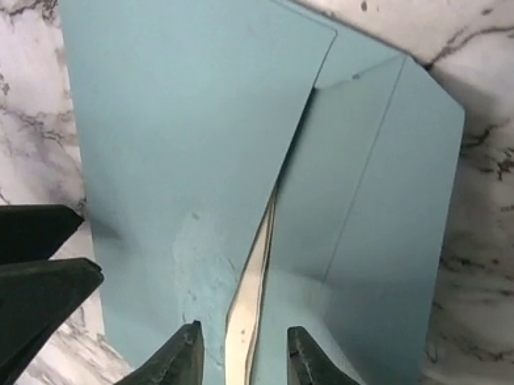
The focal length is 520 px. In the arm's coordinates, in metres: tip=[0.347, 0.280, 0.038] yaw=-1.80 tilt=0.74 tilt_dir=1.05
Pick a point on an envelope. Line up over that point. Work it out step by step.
Envelope: at (235, 110)
Spot straight below the gripper: (292, 298)
Gap right in the picture: about -0.019 m
Gap up in the picture: about 0.056 m
Picture right, in the arm's axes = (cos(yaw), sin(yaw)) = (cos(-1.80), sin(-1.80)) = (-0.227, -0.974)
Picture up, in the arm's axes = (-sin(yaw), cos(yaw)) = (0.974, -0.227)
Move = gap right * picture right + gap up * picture up = -0.019 * (-0.227, -0.974) + 0.056 * (0.974, -0.227) = (0.059, 0.006) m
Target = tip + move = (0.347, 0.280) + (0.059, 0.006) = (0.406, 0.286) m
Length of the move = sqrt(0.059^2 + 0.006^2) = 0.059 m
Lined up to begin with (within 0.02 m)? 0.059 >= 0.02, so no
